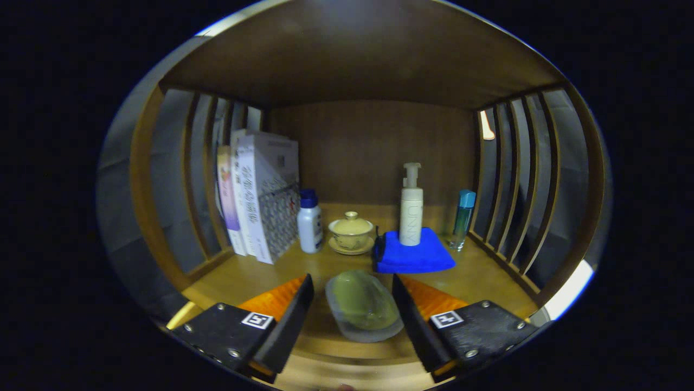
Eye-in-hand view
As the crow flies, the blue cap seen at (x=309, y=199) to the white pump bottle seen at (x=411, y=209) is 0.189 meters.
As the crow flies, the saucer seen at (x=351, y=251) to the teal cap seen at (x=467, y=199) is 0.252 meters.
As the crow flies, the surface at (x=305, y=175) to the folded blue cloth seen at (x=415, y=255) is 0.313 meters.
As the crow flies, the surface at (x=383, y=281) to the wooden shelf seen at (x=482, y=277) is 0.178 meters.
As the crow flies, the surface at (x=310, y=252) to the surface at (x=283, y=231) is 0.074 meters.
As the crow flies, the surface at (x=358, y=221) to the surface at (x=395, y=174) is 0.153 meters.
